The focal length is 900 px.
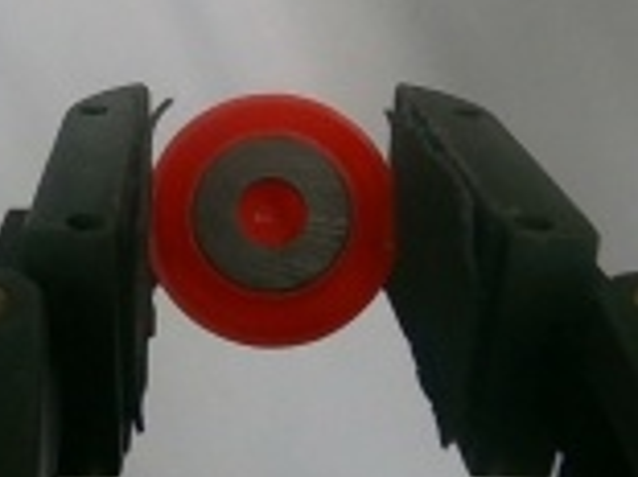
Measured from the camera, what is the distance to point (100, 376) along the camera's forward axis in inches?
2.97

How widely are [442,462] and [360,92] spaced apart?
10.8cm

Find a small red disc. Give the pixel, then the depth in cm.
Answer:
(273, 224), 9.5 cm

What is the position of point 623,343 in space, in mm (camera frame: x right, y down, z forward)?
(22, 7, 70)

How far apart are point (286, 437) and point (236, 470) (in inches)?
0.68

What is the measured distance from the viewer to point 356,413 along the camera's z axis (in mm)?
266

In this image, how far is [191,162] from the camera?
0.10m

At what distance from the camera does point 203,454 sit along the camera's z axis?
26.4cm

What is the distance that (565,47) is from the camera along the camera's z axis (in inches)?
10.01

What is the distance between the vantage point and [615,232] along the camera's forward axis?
26.3 cm

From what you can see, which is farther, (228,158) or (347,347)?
(347,347)

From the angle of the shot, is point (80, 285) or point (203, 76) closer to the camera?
point (80, 285)

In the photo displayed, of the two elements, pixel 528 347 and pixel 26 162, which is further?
pixel 26 162

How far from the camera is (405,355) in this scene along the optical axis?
0.26 meters

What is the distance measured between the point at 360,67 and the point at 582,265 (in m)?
0.18

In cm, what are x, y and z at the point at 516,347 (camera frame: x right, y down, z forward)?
(1.6, 0.9, 7.9)

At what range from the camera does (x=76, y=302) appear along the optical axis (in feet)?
0.24

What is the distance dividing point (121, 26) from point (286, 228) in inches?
6.64
